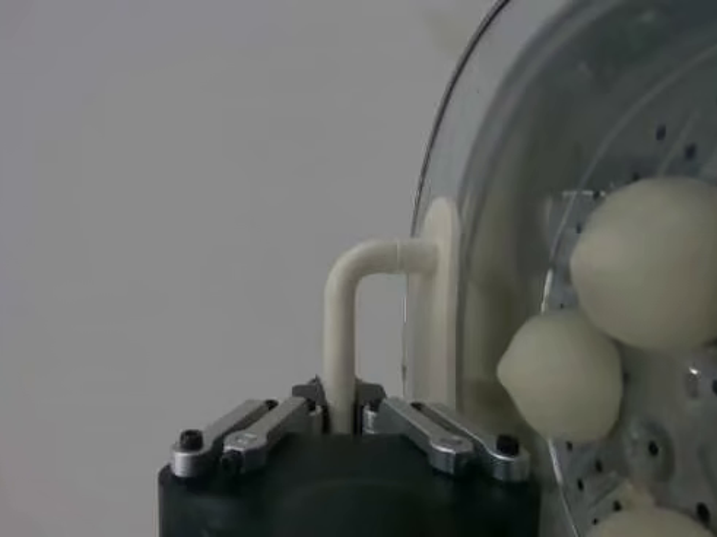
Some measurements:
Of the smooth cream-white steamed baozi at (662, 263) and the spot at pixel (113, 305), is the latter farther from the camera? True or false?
true

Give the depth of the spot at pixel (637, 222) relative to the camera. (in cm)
I'd estimate 21.0 centimeters.

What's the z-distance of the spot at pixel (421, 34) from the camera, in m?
About 0.573 meters from the camera.

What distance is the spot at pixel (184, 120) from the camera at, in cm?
Its depth is about 53.3 centimeters.

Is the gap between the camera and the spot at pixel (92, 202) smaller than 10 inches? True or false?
false

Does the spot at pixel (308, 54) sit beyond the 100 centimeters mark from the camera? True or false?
false

